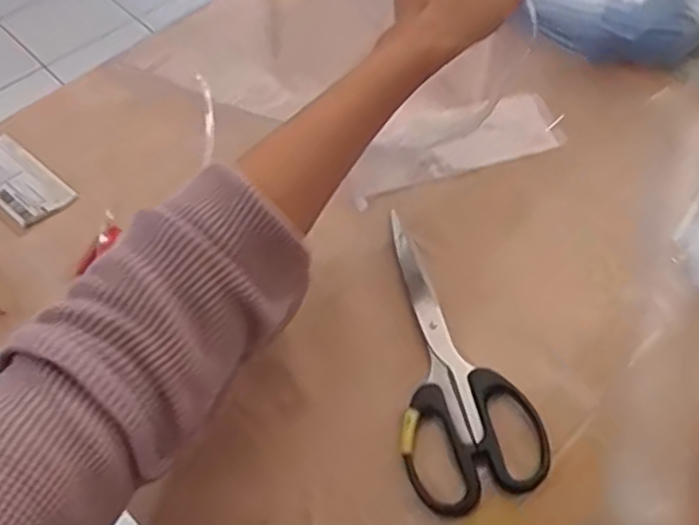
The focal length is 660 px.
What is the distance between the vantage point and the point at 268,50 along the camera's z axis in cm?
54.8

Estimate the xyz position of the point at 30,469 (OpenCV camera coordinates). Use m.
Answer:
(-0.113, 0.075, 0.257)

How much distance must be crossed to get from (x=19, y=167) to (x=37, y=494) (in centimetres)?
32.6

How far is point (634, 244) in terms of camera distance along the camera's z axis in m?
0.39

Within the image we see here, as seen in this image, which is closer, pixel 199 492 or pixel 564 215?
pixel 199 492

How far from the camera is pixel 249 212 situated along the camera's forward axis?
31.8cm

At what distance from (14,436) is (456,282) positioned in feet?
0.80

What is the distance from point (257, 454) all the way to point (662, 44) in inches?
16.00

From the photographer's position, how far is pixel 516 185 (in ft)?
1.44

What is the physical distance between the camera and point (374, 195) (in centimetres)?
44.8

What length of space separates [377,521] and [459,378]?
86 millimetres

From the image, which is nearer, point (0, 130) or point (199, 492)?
point (199, 492)

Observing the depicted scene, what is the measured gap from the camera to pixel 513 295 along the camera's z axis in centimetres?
39.2

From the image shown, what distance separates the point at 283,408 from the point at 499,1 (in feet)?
0.84

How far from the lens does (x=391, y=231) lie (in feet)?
1.42

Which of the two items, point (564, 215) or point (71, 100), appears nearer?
point (564, 215)

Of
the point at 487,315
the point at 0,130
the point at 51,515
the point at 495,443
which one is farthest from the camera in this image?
the point at 0,130

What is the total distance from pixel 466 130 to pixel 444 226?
9.1 centimetres

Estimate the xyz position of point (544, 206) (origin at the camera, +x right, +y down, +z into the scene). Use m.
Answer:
(0.130, -0.037, 0.424)

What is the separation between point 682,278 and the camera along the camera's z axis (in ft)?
1.19

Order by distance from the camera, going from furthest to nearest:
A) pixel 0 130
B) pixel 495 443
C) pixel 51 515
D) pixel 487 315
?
pixel 0 130, pixel 487 315, pixel 495 443, pixel 51 515

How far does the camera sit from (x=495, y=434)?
33.9 centimetres

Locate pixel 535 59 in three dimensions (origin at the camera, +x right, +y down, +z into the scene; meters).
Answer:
(0.147, -0.159, 0.507)
